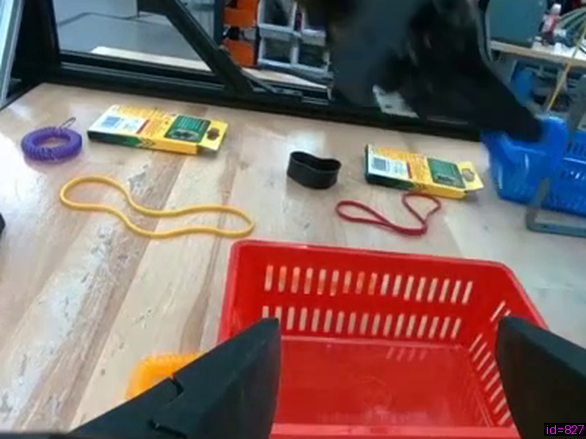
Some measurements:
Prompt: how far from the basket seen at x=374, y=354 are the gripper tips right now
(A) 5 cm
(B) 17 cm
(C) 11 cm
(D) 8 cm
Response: B

